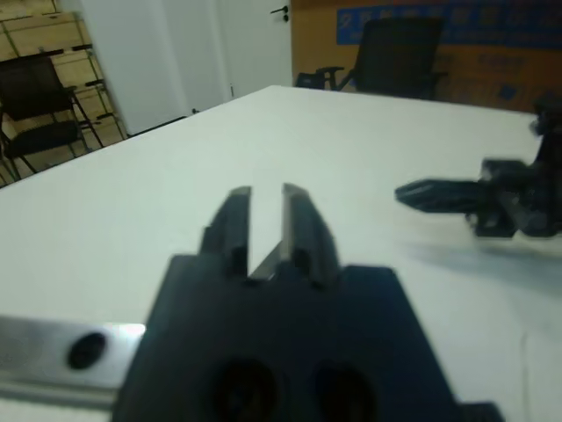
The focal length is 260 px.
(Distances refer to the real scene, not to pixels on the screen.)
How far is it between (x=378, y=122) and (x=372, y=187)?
276 mm

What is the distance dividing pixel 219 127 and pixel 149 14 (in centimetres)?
248.4

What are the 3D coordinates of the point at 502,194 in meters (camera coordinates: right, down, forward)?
(0.208, -0.015, 0.224)

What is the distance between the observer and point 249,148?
0.53 metres

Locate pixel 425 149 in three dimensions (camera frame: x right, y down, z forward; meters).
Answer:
(0.281, -0.109, 0.455)

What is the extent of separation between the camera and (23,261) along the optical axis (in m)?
0.31

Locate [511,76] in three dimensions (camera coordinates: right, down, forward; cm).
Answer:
(128.7, -70.8, 131.3)

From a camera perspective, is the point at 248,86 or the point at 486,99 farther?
the point at 248,86

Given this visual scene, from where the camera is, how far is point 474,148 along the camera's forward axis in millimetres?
445

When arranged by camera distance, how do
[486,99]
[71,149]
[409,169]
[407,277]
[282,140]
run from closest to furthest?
1. [407,277]
2. [409,169]
3. [282,140]
4. [486,99]
5. [71,149]

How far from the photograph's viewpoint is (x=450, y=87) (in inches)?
59.68

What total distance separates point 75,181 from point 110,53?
2.48 meters

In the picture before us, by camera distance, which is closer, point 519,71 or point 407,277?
point 407,277

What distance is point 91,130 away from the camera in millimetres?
2199

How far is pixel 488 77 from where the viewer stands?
138.1 centimetres

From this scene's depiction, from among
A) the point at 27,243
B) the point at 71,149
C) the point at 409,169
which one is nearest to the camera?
the point at 27,243

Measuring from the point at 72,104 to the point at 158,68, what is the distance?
2.992ft

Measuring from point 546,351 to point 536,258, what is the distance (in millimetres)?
107

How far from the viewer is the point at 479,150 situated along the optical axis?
17.21 inches

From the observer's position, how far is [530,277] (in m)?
0.24

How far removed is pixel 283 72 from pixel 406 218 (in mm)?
2544

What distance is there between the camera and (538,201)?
21.0 centimetres

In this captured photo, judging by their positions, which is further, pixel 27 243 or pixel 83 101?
pixel 83 101
